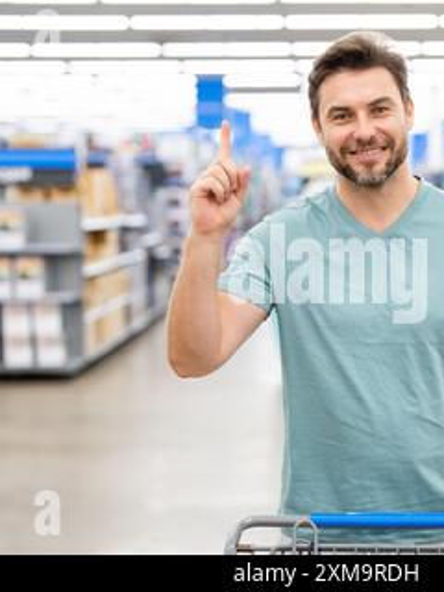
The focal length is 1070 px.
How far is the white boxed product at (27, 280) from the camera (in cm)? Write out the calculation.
Endpoints: (29, 256), (29, 298)
True size ~ 33.3 cm
Size in the image = 298 - 256 = 42 px
Depth = focal length * true size / size in the image = 1070 * 33.3 / 42 = 848.4 cm
